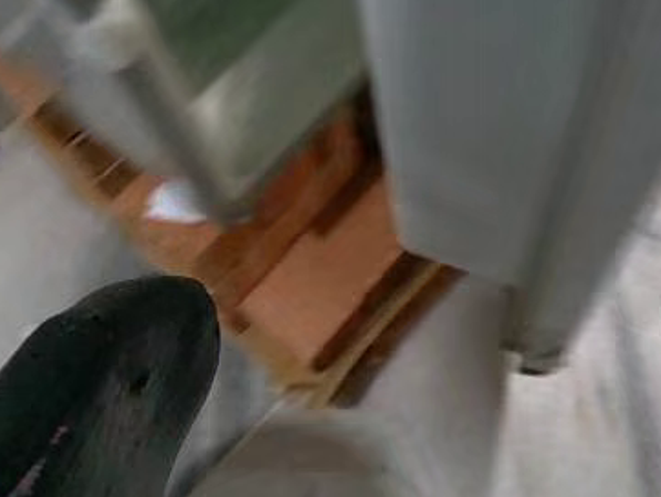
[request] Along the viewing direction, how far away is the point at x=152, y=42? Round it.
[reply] Depth: 35 centimetres.
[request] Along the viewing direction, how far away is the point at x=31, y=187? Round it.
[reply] Depth: 86 centimetres.
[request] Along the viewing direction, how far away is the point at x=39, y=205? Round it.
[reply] Depth: 85 centimetres.
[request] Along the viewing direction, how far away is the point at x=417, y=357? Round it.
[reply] Depth: 71 centimetres.
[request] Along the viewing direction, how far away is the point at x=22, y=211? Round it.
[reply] Depth: 85 centimetres.
